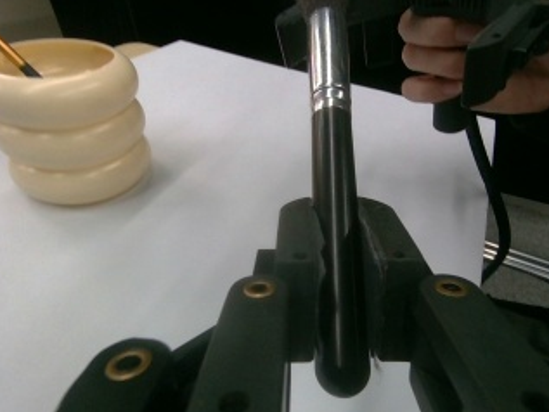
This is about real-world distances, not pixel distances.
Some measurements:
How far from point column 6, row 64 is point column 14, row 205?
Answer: About 10.2 cm apart.
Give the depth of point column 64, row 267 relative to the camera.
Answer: About 25.3 cm.
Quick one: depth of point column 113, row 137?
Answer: Approximately 27.8 cm.
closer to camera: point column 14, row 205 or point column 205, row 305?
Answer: Point column 205, row 305 is closer to the camera.
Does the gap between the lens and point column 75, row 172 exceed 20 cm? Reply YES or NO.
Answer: YES.
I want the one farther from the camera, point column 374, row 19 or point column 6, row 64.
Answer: Point column 6, row 64 sits farther back.
